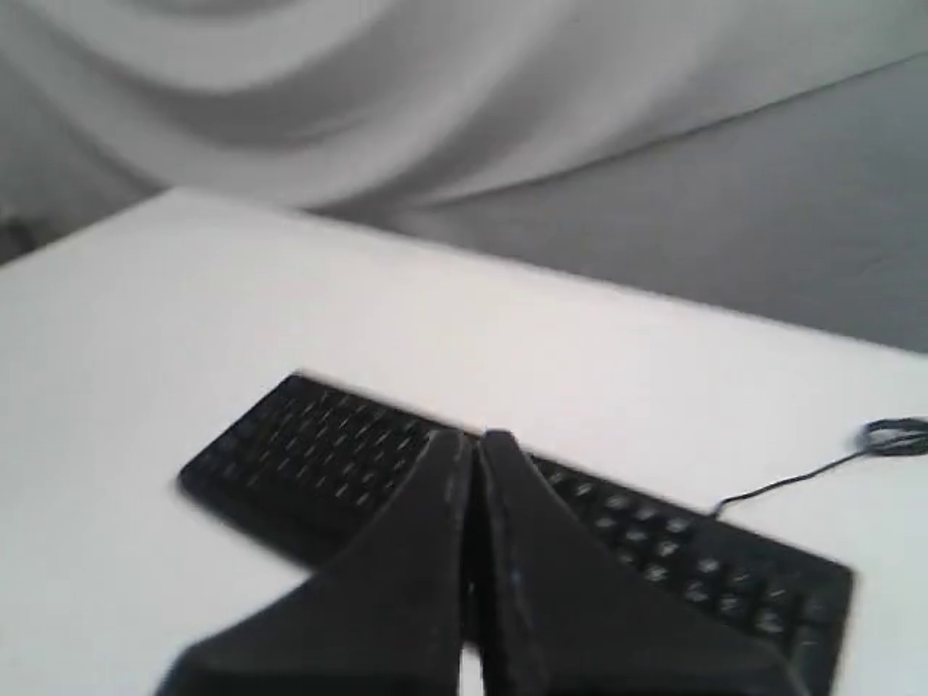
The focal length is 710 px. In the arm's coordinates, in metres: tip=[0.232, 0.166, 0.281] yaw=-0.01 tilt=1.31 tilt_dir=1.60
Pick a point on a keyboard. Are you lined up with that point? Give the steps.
Keyboard: pixel (312, 450)
Going straight down, the gripper lands: below the image
Offset right in the image ≈ -0.148 m
Offset up in the image ≈ 0.310 m
Image right, in the arm's axes = (cos(yaw), sin(yaw)) = (cos(-0.01), sin(-0.01)) = (1.000, -0.010)
Image up, in the arm's axes = (-sin(yaw), cos(yaw)) = (0.010, 1.000)
Move = offset right × image right + offset up × image up = -0.148 × (1.000, -0.010) + 0.310 × (0.010, 1.000) = (-0.145, 0.311) m
Target = tip + move = (0.232, 0.166) + (-0.145, 0.311) = (0.087, 0.477) m
Length of the move = √((-0.145)² + 0.311²) = 0.343 m
Lined up (within 0.02 m)? 0.343 ≥ 0.02, so no
